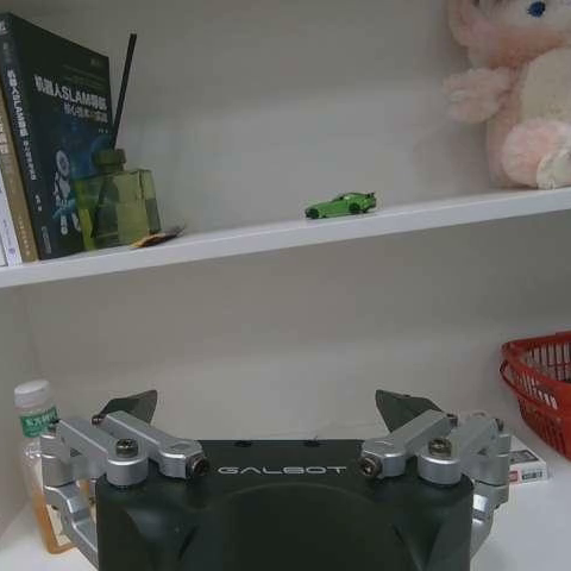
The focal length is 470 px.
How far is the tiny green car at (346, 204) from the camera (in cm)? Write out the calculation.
Physical size ~ 8.0 cm
Opposite edges: (305, 210), (376, 200)
Size in pixels = sqrt((376 - 305)**2 + (210 - 200)**2) = 72 px
Depth = focal length * physical size / size in pixels = 470 * 8.0 / 72 = 52.2 cm
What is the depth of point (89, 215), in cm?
58.3
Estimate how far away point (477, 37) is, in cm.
57.2
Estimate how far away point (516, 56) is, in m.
0.55
